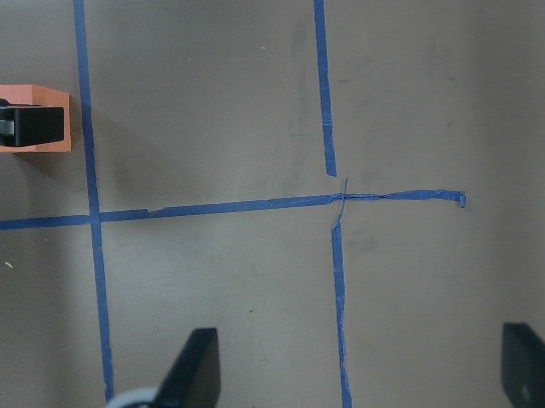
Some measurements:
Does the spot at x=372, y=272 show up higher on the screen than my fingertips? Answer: yes
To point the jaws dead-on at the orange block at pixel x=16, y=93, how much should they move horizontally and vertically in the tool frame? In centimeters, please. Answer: 28.3 cm left, 9.9 cm up
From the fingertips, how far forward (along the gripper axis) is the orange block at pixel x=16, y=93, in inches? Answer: 10.0 in
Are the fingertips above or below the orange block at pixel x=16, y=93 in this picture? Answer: below
